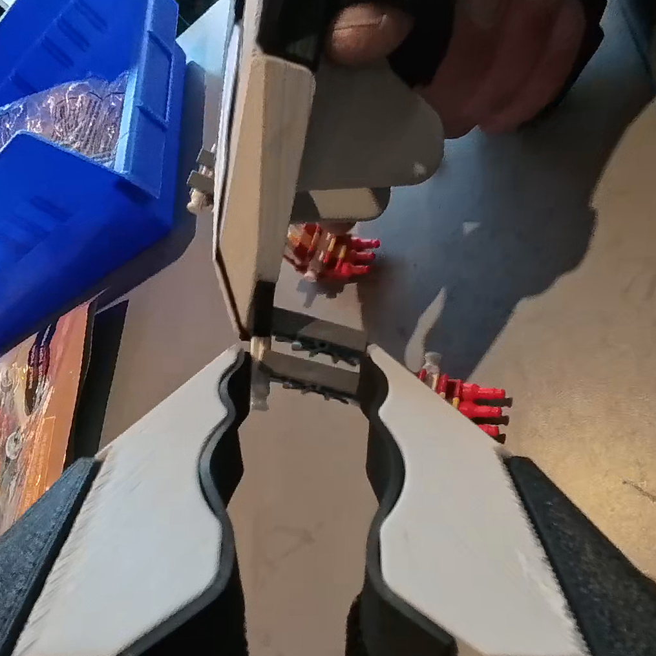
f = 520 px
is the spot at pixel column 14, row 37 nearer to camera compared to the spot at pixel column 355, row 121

nope

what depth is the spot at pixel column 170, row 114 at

370 millimetres

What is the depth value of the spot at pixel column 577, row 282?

183 millimetres

